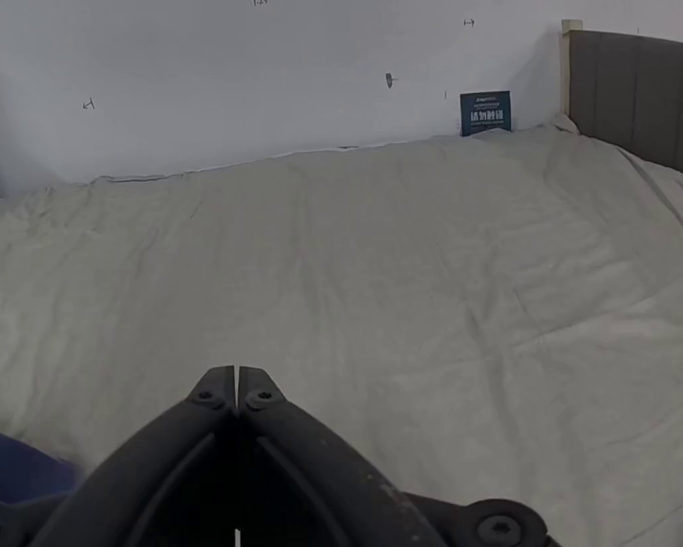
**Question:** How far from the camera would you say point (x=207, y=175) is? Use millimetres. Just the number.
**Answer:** 942

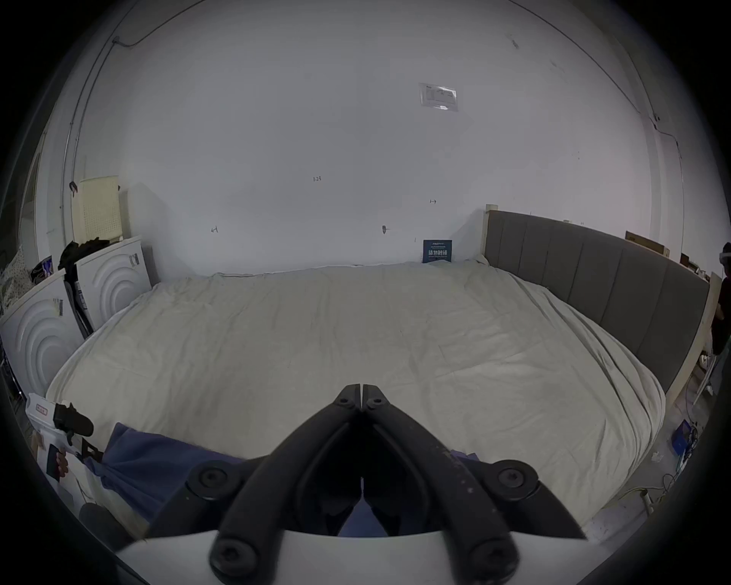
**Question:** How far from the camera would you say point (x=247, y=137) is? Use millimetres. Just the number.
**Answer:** 841

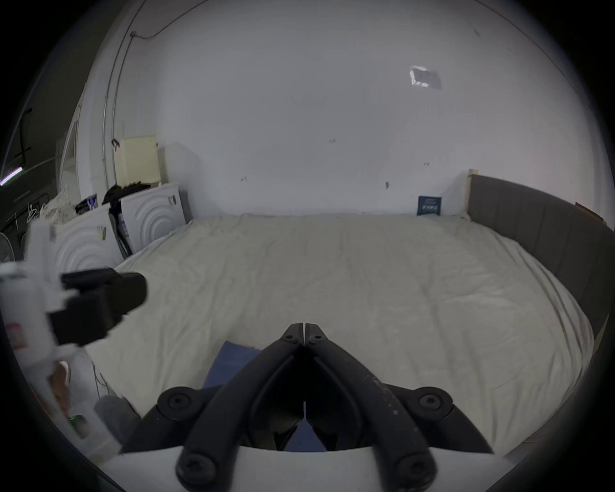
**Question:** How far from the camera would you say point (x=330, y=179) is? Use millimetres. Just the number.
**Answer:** 1091

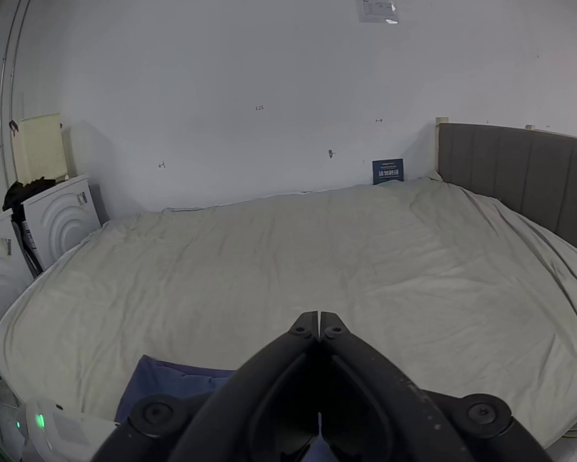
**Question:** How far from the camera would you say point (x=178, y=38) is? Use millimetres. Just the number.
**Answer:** 923

